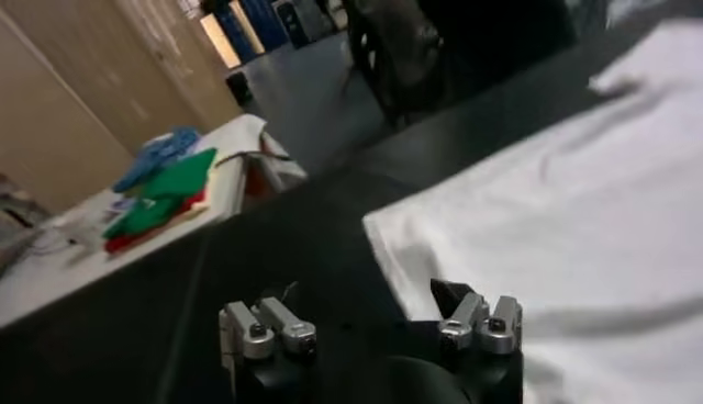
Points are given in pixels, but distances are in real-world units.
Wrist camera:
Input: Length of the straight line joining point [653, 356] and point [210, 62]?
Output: ~2.55m.
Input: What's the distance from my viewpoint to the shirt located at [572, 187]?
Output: ~0.36m.
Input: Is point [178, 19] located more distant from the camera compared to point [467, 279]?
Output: Yes.
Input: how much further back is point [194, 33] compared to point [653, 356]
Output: ~2.01m.
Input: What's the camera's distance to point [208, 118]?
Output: ~2.07m.
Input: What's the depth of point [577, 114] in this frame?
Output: ~0.45m.
